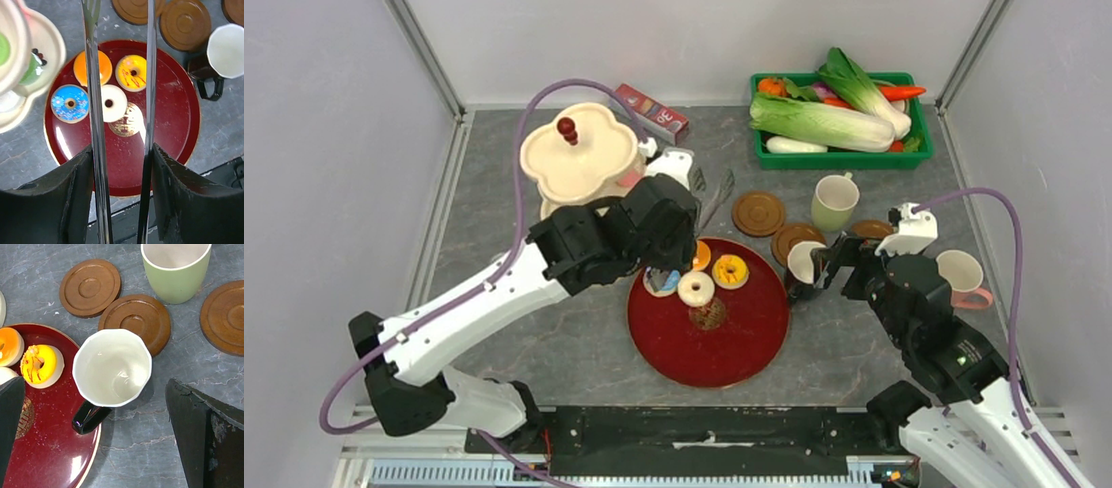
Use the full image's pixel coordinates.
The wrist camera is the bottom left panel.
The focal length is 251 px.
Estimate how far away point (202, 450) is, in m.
0.100
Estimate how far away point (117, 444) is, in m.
0.339
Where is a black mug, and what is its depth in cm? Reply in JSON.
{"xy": [111, 369], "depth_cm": 32.3}
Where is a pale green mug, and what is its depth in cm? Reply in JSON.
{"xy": [177, 254], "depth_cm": 35.4}
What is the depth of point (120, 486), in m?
0.322
